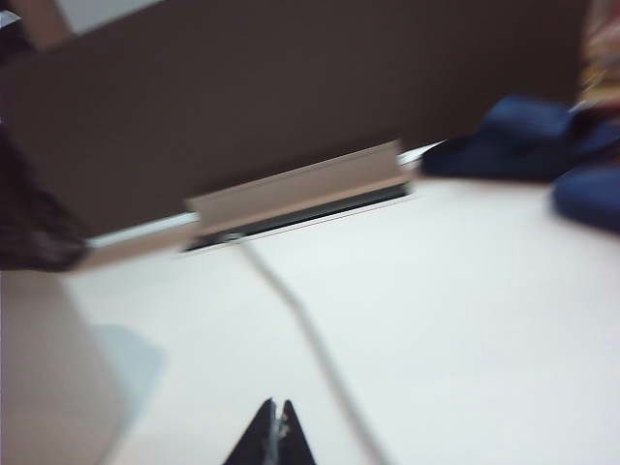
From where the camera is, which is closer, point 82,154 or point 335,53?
point 335,53

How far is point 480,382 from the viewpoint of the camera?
0.973ft

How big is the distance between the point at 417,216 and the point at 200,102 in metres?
0.401

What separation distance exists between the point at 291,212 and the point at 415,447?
479 millimetres

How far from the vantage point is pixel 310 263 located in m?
0.528

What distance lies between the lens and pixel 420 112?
0.686m

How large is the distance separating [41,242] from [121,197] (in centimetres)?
54.0

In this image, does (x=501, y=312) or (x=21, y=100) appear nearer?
(x=501, y=312)

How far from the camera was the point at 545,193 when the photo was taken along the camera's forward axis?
0.494 metres

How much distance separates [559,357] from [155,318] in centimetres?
43.1

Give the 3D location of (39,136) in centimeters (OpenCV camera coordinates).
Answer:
(-48.2, -16.6, 77.1)

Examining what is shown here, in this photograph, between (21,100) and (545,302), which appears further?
(21,100)

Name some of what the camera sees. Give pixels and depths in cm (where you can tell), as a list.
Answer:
- cable (311,339)
- blue slipper (523,135): 50.7 cm

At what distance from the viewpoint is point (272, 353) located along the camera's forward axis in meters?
0.399

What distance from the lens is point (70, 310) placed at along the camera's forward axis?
36.4 centimetres

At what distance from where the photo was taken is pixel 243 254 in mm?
622

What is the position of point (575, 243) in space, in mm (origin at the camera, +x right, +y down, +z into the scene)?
(232, 11, 396)

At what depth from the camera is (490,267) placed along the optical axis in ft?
1.330
